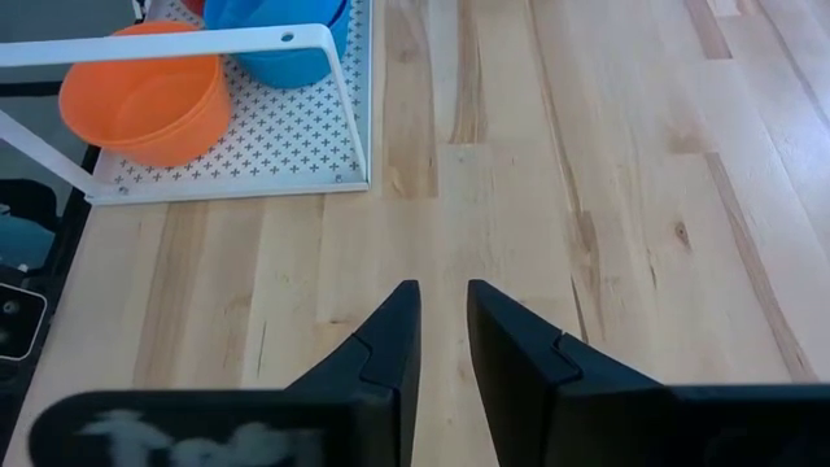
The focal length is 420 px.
[request] If the robot was trying to centre the orange mini bowl at pixel <145, 108>, did its aim overshoot to the right? Answer in JSON.
[reply] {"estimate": "yes"}
[request] If only the left half of the picture were kept, would the orange mini bowl at pixel <145, 108> be cropped out? Answer in JSON.
[reply] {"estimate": "no"}
